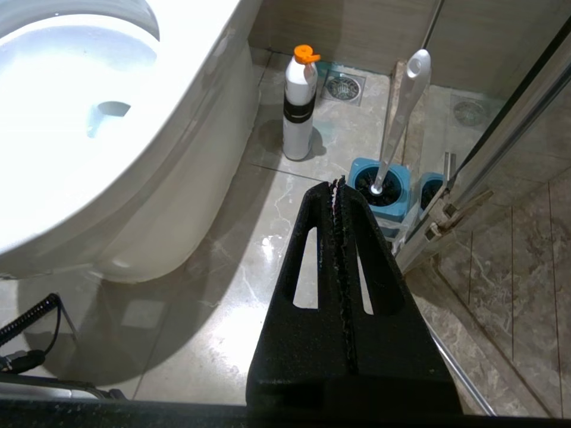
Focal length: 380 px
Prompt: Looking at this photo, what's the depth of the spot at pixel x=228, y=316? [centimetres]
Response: 69.8 centimetres.

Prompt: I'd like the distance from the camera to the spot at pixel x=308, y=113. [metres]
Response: 0.721 metres.

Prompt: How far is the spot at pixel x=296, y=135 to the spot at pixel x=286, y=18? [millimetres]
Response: 348 millimetres.

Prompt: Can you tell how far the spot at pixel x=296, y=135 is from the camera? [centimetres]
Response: 76.8 centimetres.

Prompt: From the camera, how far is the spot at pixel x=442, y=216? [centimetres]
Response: 45.6 centimetres.

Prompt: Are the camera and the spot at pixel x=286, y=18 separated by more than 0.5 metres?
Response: Yes.

